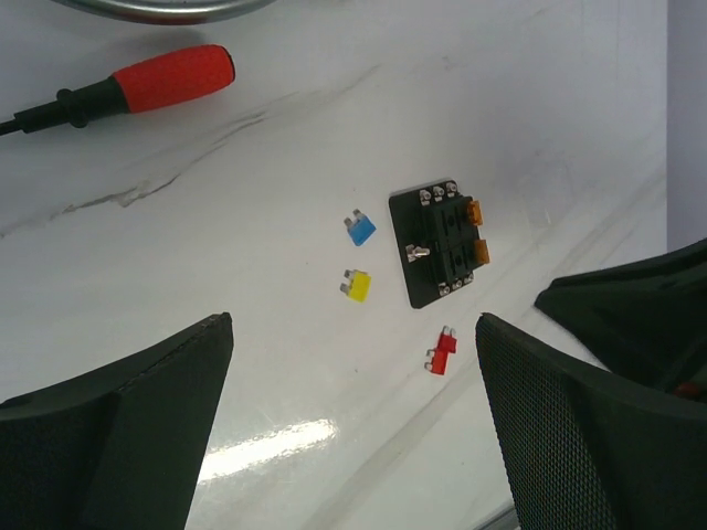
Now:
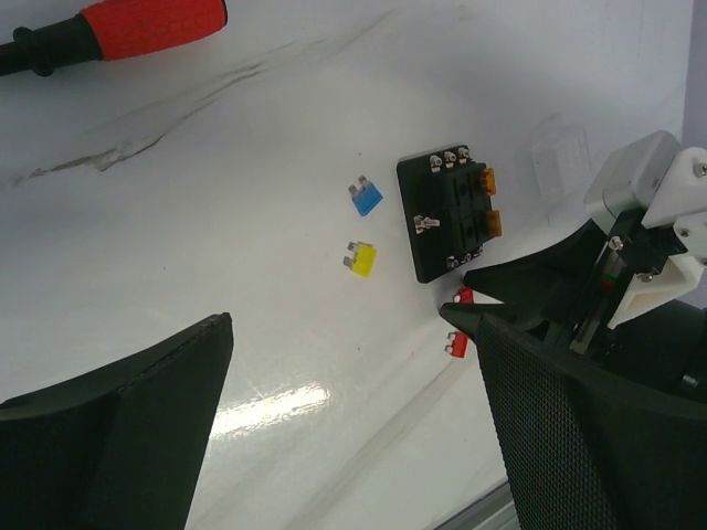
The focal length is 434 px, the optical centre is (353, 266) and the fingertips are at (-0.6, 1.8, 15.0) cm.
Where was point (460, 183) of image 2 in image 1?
[448, 215]
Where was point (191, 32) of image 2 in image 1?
[204, 87]
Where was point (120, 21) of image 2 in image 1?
[145, 81]
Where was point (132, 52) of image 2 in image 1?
[153, 105]
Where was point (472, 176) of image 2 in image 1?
[459, 208]
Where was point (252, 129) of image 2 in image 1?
[256, 169]
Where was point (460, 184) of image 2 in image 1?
[448, 216]
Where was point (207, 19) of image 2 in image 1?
[218, 76]
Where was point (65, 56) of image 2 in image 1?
[98, 111]
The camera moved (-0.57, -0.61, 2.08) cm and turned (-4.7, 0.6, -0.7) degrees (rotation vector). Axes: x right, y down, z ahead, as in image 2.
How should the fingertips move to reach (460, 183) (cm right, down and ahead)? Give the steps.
Match in image 1: (448, 215)
Lens distortion: small
With the camera's turn undone = (448, 215) rotated by (4.7, -0.6, 0.7) degrees = (445, 180)
Parallax in x = 445 - 460 = -15 px
Pixels from centre = 445 - 353 = 92 px
Depth = (focal length * move right - pixels from centre * move ahead) / parallax = (434 * (-0.57) - 92 * 2.08) / (-15) = (-247.38 - 191.36) / (-15) = -438.74 / (-15) = 29.2 cm
Right of the camera = (x - centre x) * depth / focal length = (460 - 353) * 29.2 / 434 = 7.2 cm
Down from the camera = (y - centre y) * depth / focal length = (183 - 266) * 29.2 / 434 = -5.6 cm
Offset = (right, down, depth) - fingertips = (7.2, -5.6, 29.2) - (-0.6, 1.8, 15.0) = (7.8, -7.4, 14.2) cm
Would the fingertips close on that exact spot? no
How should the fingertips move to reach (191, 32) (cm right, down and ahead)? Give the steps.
Match in image 1: (204, 87)
Lens distortion: small, but there's too little parallax to triangulate reliably
Depth by eye: about 18.2 cm
Right of the camera: about -6.9 cm
Down from the camera: about -10.0 cm
Offset = (right, down, depth) - fingertips = (-6.9, -10.0, 18.2) - (-0.6, 1.8, 15.0) = (-6.3, -11.8, 3.2) cm
Would the fingertips close on that exact spot? no
